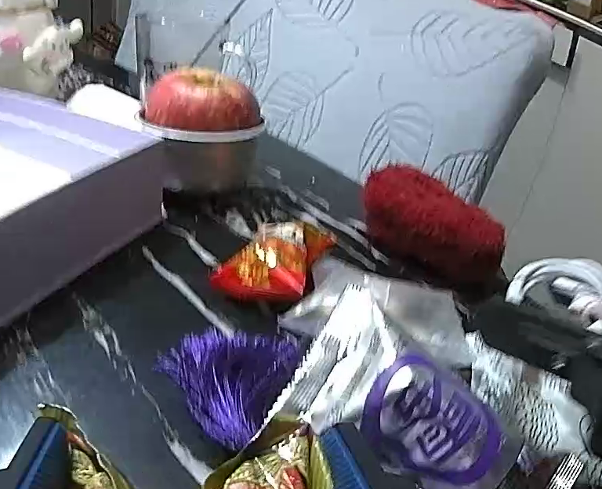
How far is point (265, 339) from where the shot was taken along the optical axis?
0.751 ft

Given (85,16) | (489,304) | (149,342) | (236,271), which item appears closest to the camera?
(489,304)

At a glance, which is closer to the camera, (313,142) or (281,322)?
(281,322)

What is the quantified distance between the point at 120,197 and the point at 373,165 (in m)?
0.32

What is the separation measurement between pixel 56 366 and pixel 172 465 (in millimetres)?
73

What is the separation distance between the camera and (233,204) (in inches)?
13.27

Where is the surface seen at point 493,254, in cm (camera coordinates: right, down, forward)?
(12.6, 0.3, 29.7)

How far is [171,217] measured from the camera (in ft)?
1.01

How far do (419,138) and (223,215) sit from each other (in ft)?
0.84

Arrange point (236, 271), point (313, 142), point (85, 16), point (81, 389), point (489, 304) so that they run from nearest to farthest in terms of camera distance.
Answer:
point (489, 304) < point (81, 389) < point (236, 271) < point (313, 142) < point (85, 16)

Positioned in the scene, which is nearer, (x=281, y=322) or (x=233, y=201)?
(x=281, y=322)

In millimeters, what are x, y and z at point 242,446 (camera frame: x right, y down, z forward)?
(-19, 73, 164)

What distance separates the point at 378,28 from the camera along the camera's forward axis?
0.52 metres

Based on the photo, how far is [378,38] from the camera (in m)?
0.52

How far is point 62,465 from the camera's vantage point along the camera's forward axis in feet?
0.30

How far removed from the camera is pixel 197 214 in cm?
31.8

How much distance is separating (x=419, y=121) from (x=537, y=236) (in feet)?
4.04

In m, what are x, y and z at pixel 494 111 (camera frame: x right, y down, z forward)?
(0.194, -0.131, 0.435)

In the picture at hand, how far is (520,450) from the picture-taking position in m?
0.15

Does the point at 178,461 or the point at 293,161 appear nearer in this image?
the point at 178,461

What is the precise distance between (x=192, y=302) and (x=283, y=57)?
1.376ft

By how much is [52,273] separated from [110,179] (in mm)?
59

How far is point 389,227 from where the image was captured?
31.5cm
